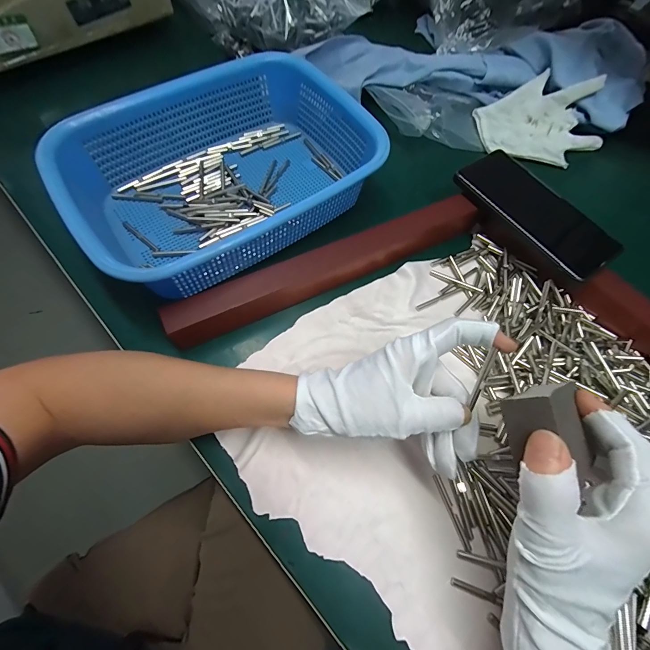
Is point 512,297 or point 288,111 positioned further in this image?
point 288,111

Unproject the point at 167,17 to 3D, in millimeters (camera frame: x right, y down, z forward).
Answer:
(-223, -435, 459)

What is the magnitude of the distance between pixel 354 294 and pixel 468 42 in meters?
0.445

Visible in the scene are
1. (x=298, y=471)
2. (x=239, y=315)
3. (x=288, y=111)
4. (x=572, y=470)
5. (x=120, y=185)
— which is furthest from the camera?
(x=288, y=111)

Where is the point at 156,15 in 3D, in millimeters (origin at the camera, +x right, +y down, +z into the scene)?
(-235, -431, 452)

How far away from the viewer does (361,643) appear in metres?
0.215

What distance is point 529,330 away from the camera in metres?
0.301

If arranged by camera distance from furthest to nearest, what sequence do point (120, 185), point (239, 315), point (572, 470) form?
point (120, 185), point (239, 315), point (572, 470)

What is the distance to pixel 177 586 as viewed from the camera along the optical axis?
343mm

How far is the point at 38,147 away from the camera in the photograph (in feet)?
0.911

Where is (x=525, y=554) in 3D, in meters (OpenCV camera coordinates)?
(0.098, 0.112, 0.159)

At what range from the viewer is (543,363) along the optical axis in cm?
28.2

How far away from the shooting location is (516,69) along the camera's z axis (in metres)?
0.431

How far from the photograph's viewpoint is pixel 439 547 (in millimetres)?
239

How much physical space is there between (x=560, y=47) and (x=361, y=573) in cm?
61.6

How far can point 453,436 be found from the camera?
0.214 metres

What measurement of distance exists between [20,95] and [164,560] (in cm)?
59.8

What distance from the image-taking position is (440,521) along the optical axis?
0.806 feet

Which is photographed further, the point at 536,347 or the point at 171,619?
the point at 171,619

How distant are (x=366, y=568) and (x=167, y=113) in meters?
0.450

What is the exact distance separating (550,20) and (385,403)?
616mm

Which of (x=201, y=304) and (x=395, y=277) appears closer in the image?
(x=201, y=304)

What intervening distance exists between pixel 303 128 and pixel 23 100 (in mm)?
371
